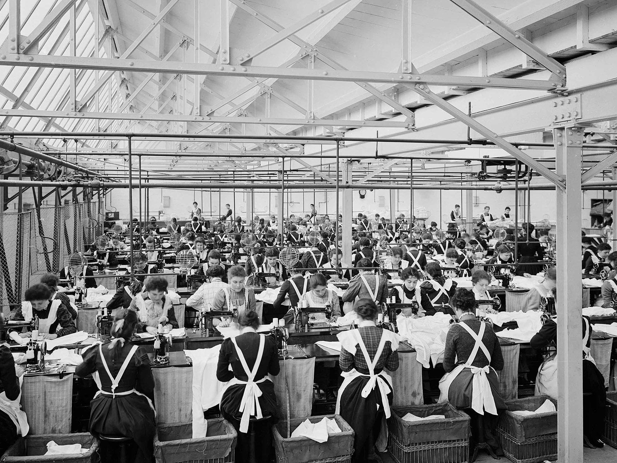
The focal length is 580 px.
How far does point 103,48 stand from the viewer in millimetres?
14252

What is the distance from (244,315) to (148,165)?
16649 mm

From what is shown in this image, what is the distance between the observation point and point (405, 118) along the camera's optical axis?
942 cm

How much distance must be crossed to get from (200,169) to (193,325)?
5.88 meters

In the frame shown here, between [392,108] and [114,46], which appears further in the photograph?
[114,46]

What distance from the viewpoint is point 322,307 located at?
21.1 feet

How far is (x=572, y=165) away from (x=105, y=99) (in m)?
16.0

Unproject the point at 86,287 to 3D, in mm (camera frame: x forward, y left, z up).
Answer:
(9263, 3599, -910)

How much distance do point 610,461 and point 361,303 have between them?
2585 mm

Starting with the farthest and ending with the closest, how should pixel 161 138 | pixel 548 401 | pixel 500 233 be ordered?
1. pixel 500 233
2. pixel 161 138
3. pixel 548 401

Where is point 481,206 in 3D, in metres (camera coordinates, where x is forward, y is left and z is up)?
(28.22, -8.31, 1.20)

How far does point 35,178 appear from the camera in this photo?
8.53 m

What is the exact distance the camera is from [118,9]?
1166cm

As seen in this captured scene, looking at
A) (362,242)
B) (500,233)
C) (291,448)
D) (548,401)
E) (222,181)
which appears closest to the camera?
(291,448)

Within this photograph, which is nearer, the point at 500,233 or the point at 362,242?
the point at 362,242

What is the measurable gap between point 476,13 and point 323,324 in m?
3.29

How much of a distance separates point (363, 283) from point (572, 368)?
8.56 feet

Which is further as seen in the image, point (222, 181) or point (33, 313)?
point (222, 181)

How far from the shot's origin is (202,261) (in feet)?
40.4

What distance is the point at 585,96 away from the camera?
5.14m

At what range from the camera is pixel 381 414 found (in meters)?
4.77

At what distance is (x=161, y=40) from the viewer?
39.7ft

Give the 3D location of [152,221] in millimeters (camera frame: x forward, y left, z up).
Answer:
(18638, 5062, 326)
